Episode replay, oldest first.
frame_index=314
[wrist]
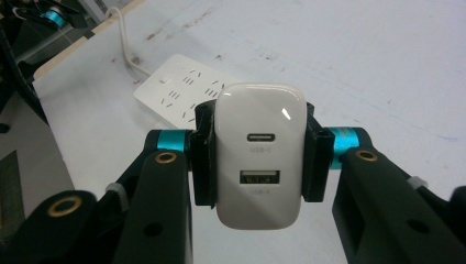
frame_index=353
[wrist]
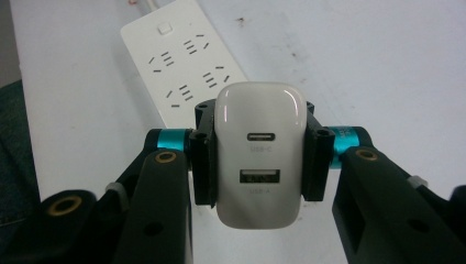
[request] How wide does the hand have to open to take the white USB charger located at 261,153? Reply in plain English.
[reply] 3.3 cm wide.
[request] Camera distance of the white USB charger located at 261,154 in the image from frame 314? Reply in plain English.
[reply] Close to 9.3 cm.
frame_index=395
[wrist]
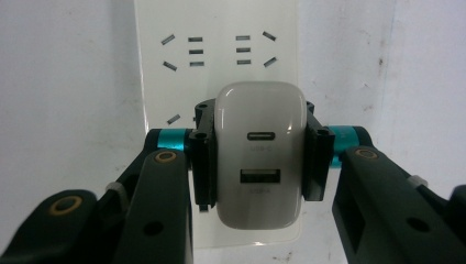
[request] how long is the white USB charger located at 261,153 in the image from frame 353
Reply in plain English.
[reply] Best guess, 5.9 cm.
